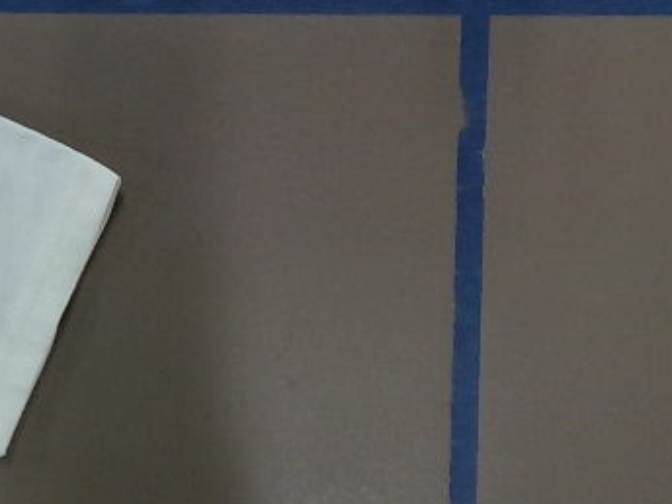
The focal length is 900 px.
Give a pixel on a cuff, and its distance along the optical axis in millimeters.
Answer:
[38,342], 327 millimeters

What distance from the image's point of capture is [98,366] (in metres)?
0.335

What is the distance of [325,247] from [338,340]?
35mm

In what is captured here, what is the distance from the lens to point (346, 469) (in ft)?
1.125

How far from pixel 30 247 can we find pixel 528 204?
0.596 feet

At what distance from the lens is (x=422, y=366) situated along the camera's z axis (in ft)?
1.112

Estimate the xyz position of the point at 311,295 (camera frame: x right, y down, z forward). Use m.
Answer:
(-0.009, 0.016, 0.334)

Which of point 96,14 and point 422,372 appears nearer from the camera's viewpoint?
point 96,14

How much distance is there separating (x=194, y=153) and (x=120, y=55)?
0.045m

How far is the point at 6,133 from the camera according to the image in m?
0.318

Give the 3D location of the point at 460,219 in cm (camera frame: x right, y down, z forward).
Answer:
(4.5, -1.2, 33.3)

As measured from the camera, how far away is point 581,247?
336 millimetres

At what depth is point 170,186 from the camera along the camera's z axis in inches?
12.87

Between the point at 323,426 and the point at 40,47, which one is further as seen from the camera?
the point at 323,426

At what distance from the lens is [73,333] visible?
33.3 centimetres

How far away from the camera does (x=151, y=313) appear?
0.333 m

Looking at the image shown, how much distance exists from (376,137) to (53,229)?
122mm

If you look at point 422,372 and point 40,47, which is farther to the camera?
point 422,372
